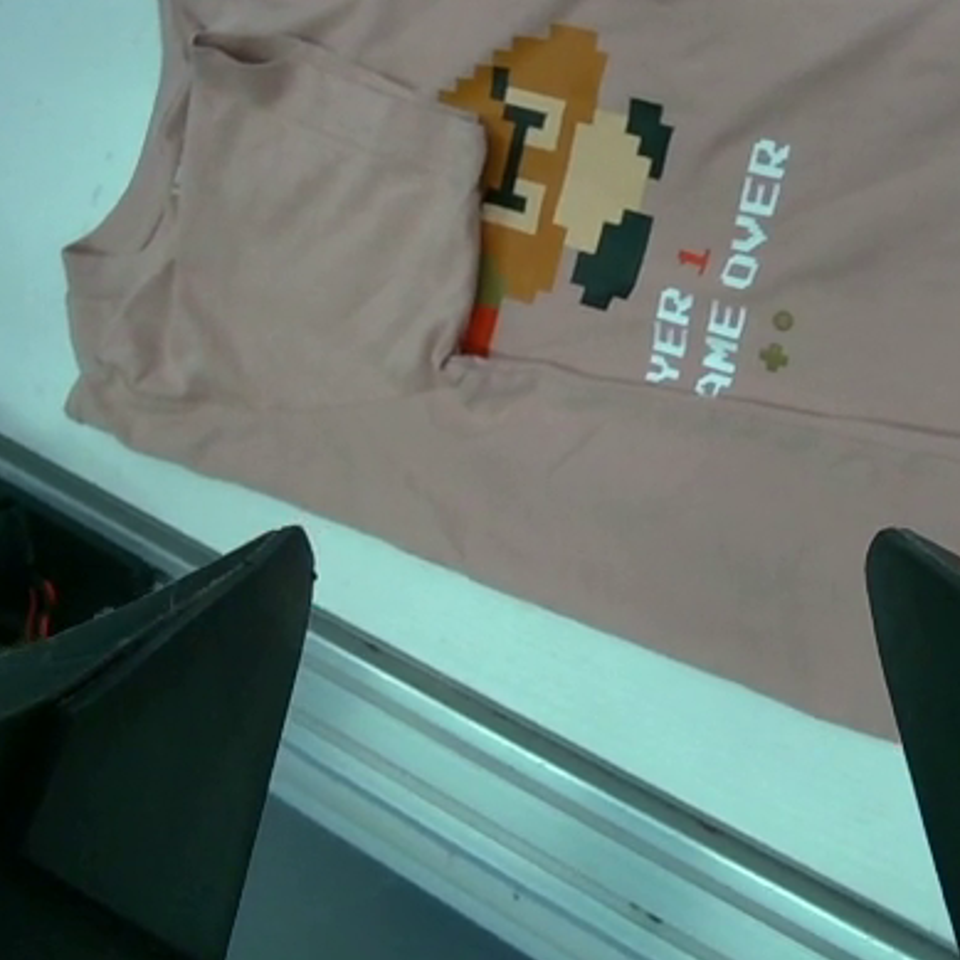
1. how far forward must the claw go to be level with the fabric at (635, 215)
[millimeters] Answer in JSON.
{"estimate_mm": 220}
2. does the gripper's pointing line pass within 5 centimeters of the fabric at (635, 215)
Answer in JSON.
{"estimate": false}
